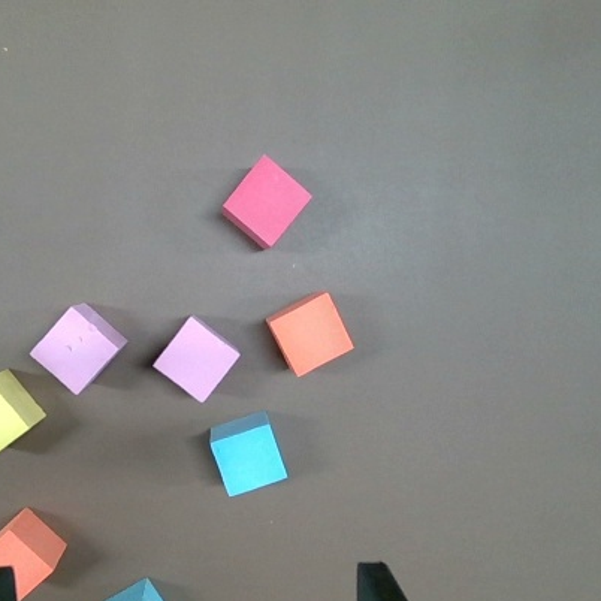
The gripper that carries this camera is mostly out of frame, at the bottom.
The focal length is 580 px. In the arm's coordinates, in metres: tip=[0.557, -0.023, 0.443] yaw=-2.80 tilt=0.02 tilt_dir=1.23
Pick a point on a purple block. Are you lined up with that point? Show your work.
Purple block: at (198, 358)
Where the gripper would land: (215, 372)
Offset right in the image ≈ -0.015 m
Offset up in the image ≈ 0.014 m
Image right, in the arm's axes = (cos(yaw), sin(yaw)) = (cos(-2.80), sin(-2.80)) = (-0.942, -0.335)
Image up, in the arm's axes = (-sin(yaw), cos(yaw)) = (0.335, -0.942)
Move = offset right * image right + offset up * image up = -0.015 * (-0.942, -0.335) + 0.014 * (0.335, -0.942) = (0.019, -0.008) m
Goal = tip + move = (0.557, -0.023) + (0.019, -0.008) = (0.576, -0.031) m
Length of the move = sqrt(0.019^2 + (-0.008)^2) = 0.021 m
Lined up (within 0.02 m)? 0.021 >= 0.02, so no
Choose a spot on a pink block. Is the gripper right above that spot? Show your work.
Pink block: at (268, 201)
Where the gripper would land: (215, 372)
Offset right in the image ≈ 0.052 m
Offset up in the image ≈ 0.157 m
Image right, in the arm's axes = (cos(yaw), sin(yaw)) = (cos(-2.80), sin(-2.80)) = (-0.942, -0.335)
Image up, in the arm's axes = (-sin(yaw), cos(yaw)) = (0.335, -0.942)
Move = offset right * image right + offset up * image up = 0.052 * (-0.942, -0.335) + 0.157 * (0.335, -0.942) = (0.004, -0.165) m
Goal = tip + move = (0.557, -0.023) + (0.004, -0.165) = (0.561, -0.188) m
Length of the move = sqrt(0.004^2 + (-0.165)^2) = 0.165 m
Lined up (within 0.02 m)? 0.165 >= 0.02, so no
